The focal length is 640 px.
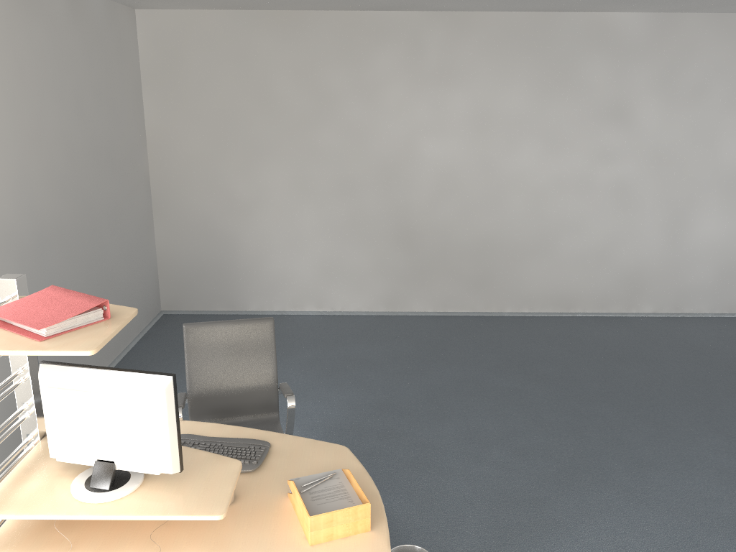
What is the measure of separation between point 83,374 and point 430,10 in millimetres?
4879

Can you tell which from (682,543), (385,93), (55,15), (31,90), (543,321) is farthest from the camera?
(543,321)

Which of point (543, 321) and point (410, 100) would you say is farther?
point (543, 321)

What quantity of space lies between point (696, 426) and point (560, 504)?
4.99ft

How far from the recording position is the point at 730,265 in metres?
6.61

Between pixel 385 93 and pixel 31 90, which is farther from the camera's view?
pixel 385 93

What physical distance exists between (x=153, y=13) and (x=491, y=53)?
126 inches

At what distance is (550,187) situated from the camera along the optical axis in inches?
252

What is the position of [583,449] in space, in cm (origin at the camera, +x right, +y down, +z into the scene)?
(141, 114, 419)

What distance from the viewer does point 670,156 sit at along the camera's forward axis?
6310mm

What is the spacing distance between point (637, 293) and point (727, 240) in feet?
3.36

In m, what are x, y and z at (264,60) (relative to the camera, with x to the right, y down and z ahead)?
(-0.99, -2.05, 6.06)

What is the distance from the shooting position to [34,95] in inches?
163

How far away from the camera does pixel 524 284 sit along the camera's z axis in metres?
6.67

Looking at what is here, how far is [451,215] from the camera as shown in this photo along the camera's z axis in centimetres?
647

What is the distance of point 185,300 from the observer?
6.71m

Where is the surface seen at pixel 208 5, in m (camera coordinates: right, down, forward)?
(-1.42, -2.40, 5.65)

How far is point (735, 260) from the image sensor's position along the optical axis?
6.60 m

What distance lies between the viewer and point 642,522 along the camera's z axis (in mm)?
3471

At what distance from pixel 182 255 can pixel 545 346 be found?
147 inches

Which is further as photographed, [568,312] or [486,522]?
[568,312]

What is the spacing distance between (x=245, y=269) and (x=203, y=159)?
118 cm

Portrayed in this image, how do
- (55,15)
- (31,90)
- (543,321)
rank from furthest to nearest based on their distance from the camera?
(543,321) → (55,15) → (31,90)
